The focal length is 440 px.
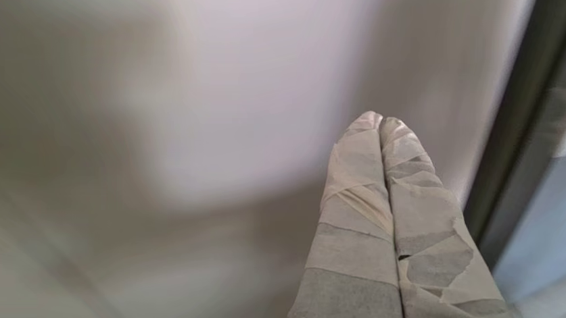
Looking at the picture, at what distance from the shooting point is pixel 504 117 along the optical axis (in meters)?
0.588

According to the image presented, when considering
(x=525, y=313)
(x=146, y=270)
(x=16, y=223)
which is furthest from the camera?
(x=525, y=313)

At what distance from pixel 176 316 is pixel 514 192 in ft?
1.705

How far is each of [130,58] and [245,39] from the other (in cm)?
8.5

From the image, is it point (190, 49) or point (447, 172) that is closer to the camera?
point (190, 49)

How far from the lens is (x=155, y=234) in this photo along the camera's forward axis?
494 mm

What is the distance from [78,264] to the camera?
0.490 m

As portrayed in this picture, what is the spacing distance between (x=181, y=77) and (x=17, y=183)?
6.34 inches

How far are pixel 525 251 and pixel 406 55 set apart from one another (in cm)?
50.0

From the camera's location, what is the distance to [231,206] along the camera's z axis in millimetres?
501

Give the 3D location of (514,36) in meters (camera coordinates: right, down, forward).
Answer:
(0.254, -0.135, 0.457)

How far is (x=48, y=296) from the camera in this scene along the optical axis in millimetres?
518

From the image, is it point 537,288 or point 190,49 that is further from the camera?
point 537,288

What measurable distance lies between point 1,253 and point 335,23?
370mm

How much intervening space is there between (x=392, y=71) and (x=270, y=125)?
133mm

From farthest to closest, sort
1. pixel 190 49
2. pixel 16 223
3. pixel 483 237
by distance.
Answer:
pixel 483 237, pixel 16 223, pixel 190 49

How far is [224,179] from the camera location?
466mm

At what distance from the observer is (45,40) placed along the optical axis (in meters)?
0.312

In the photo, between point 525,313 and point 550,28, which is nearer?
point 550,28

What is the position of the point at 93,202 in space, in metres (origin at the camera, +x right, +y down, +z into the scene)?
(-0.171, 0.040, 0.431)

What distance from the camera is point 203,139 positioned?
416 millimetres

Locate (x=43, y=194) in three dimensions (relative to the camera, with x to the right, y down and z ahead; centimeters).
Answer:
(-20.1, 3.0, 40.5)

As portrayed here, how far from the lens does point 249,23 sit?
348mm
